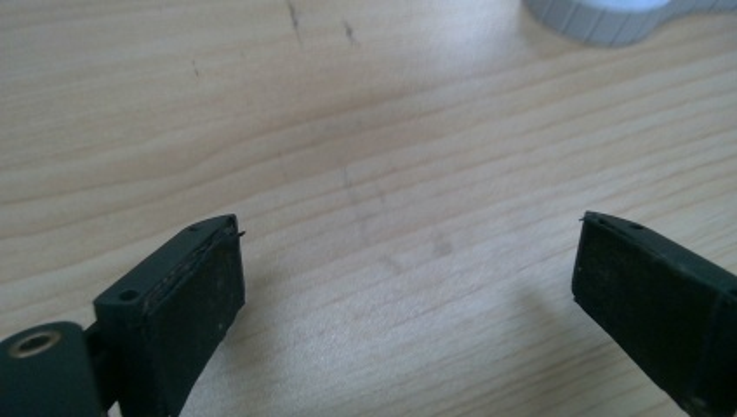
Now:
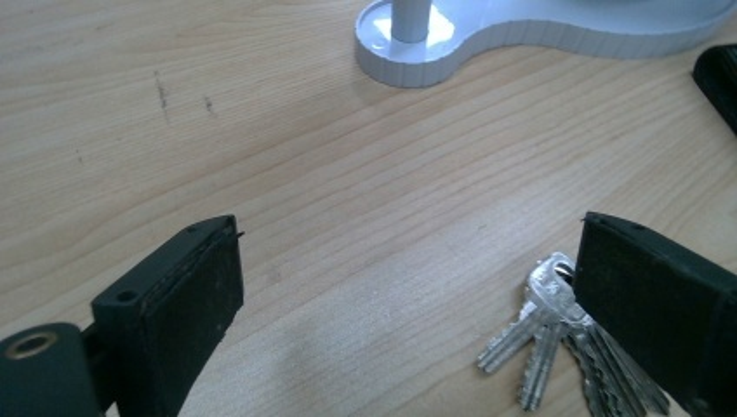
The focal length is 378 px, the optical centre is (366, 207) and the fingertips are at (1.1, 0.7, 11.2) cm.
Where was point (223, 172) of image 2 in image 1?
[370, 110]
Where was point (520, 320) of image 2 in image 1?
out of view
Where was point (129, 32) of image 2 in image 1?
out of view
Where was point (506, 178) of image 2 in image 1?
[733, 166]
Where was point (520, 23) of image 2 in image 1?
out of view
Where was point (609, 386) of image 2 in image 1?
out of view
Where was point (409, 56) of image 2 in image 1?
[608, 4]
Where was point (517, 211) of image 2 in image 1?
out of view
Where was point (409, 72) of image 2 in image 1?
[605, 23]
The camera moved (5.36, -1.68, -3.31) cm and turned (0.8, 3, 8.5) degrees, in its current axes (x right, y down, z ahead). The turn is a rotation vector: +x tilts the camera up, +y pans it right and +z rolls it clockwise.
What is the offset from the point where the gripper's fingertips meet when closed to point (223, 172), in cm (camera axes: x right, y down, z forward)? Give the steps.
Match in image 1: (370, 110)
Lens distortion: small
With the camera's turn undone = (370, 110) rotated by (-0.8, -3, -8.5) degrees = (336, 117)
Disparity in x = 336 − 223 = 113 px
Pixels from centre = 336 − 366 = -30 px
Depth = (focal length × move right − pixels from centre × move ahead) / disparity = (378 × 5.36 − (-30) × (-3.31)) / 113 = (2026.08 − 99.3) / 113 = 1926.78 / 113 = 17.1 cm
Right of the camera = (x − centre x) × depth / focal length = (223 − 366) × 17.1 / 378 = -6.5 cm
Down from the camera = (y − centre y) × depth / focal length = (172 − 207) × 17.1 / 378 = -1.6 cm
From the fingertips = (right, down, depth) − fingertips = (-6.5, -1.6, 17.1) − (1.1, 0.7, 11.2) = (-7.6, -2.3, 5.9) cm
Between the fingers? no
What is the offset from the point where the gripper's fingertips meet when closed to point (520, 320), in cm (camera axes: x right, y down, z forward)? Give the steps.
Match in image 1: out of view, so can't triangulate
Depth by eye ≈ 13.2 cm
Right of the camera = (x − centre x) × depth / focal length = (520 − 366) × 13.2 / 378 = 5.4 cm
Down from the camera = (y − centre y) × depth / focal length = (320 − 207) × 13.2 / 378 = 3.9 cm
From the fingertips = (right, down, depth) − fingertips = (5.4, 3.9, 13.2) − (1.1, 0.7, 11.2) = (4.3, 3.2, 2.0) cm
Between the fingers? no
